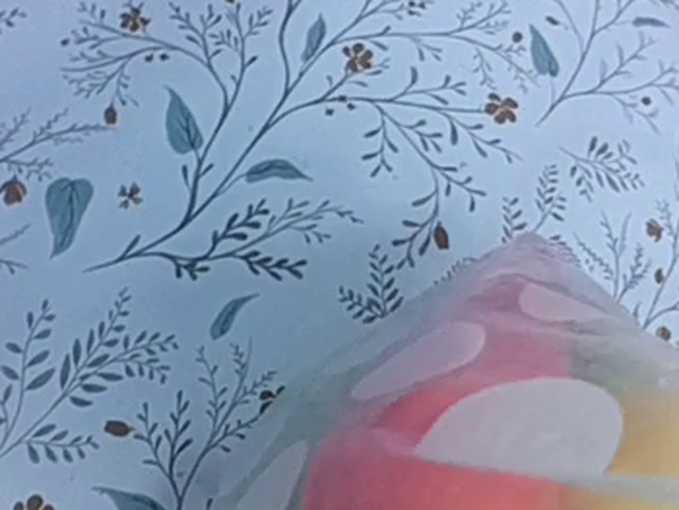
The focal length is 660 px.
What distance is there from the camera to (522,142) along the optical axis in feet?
1.036

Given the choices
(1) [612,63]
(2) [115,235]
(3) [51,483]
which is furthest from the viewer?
(1) [612,63]

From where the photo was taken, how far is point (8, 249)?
0.240 metres

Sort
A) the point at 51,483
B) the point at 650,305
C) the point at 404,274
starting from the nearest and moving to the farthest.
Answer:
the point at 51,483
the point at 404,274
the point at 650,305

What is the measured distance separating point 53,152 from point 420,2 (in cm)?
19.4

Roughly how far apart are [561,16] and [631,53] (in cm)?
5.0

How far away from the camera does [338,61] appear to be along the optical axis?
30.1 centimetres

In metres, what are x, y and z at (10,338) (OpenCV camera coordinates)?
(-0.126, 0.031, 0.232)

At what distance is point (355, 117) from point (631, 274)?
0.518 ft

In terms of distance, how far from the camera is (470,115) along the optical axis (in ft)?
1.022

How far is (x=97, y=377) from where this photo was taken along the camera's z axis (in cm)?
23.7

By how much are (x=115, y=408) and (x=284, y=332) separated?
7.3cm

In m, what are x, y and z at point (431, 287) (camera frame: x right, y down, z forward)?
(0.039, 0.014, 0.281)

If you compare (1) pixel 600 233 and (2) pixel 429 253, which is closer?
(2) pixel 429 253

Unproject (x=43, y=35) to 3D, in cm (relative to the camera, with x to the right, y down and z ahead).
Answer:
(-13.2, -10.0, 26.8)

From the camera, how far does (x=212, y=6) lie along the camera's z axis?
0.960ft

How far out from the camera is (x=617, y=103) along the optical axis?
342mm

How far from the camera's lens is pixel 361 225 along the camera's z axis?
281mm

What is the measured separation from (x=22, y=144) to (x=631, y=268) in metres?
0.291

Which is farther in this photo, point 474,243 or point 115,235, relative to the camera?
point 474,243

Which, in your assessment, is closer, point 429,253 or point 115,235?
point 115,235

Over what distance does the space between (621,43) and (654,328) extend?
0.558 ft

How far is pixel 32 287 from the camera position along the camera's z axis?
23.9cm
